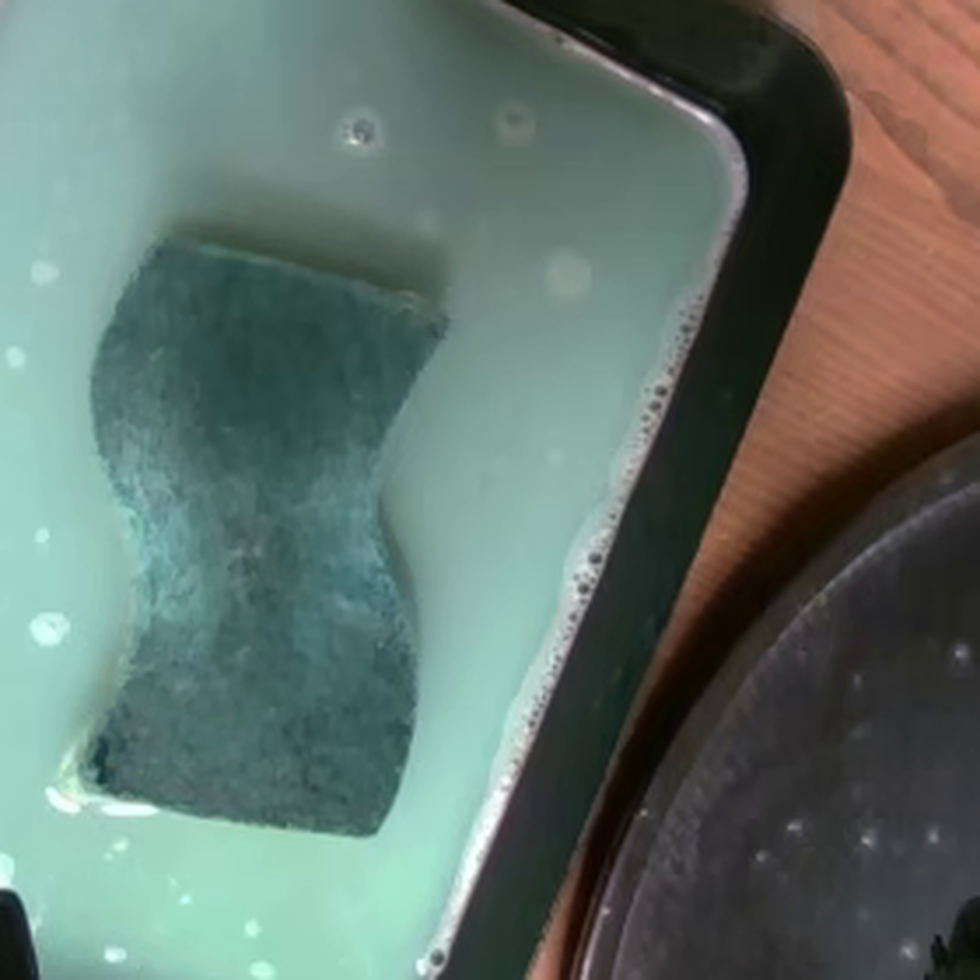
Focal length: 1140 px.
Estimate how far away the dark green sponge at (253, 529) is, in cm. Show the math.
Actual size ≈ 11.1 cm
Endpoints: (230, 822), (274, 267)
Apparent size = √((274 - 230)² + (822 - 267)²) = 557 px
Distance = focal length × actual size / apparent size = 1140 × 11.1 / 557 = 22.7 cm
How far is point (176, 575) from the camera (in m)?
0.227
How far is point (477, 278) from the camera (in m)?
0.263
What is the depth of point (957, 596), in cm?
29.4
